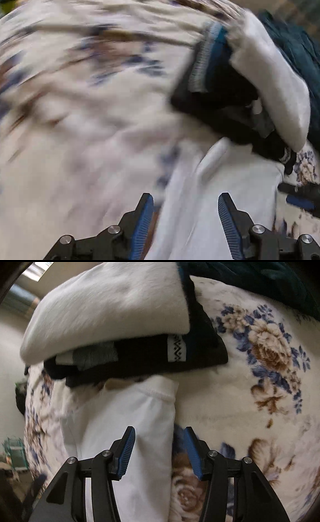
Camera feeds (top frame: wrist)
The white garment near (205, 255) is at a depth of 14.2 cm.
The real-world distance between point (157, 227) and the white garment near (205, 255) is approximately 6.4 cm.
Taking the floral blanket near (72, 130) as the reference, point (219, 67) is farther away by 3.3 cm.
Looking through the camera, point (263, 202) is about 20.7 cm away.
